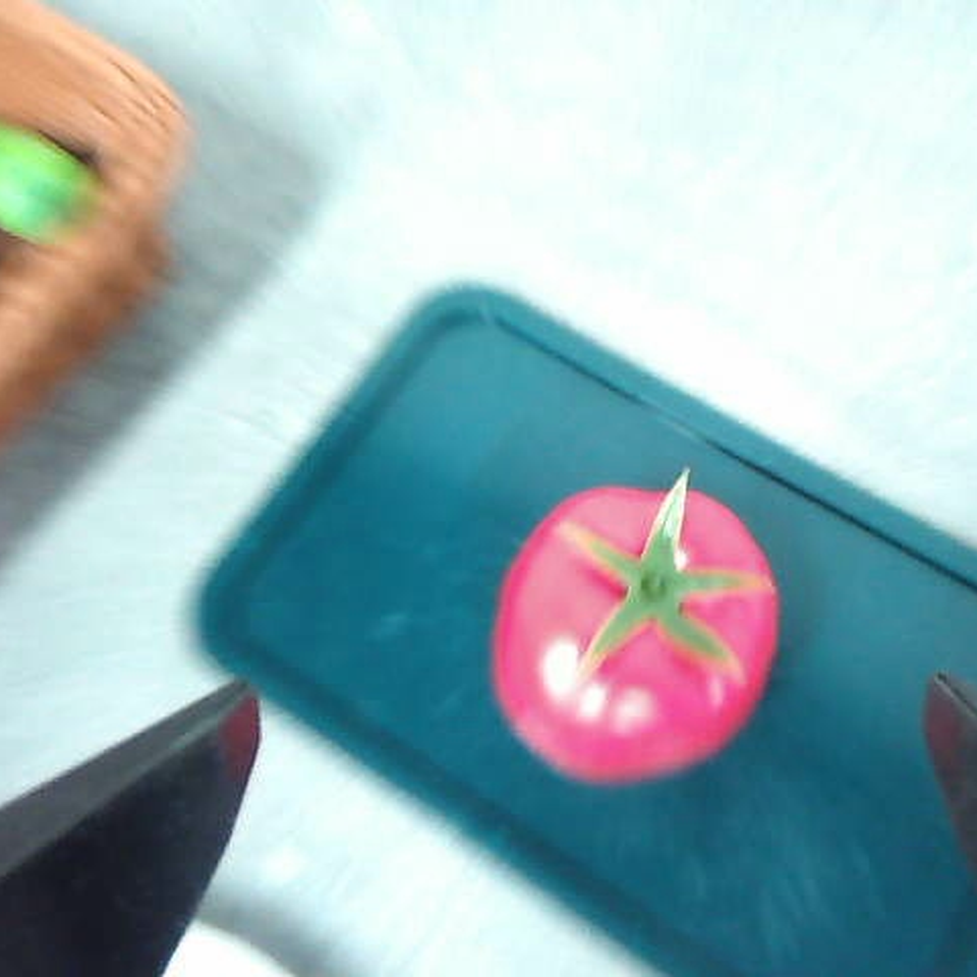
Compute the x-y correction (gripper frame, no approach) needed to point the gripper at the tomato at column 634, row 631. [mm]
10 millimeters right, then 44 millimeters down
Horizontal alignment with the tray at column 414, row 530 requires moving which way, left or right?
left
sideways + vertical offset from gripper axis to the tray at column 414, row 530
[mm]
60 millimeters left, then 53 millimeters down
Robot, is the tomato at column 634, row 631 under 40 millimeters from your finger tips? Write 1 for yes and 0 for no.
0
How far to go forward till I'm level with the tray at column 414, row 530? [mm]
about 176 millimeters
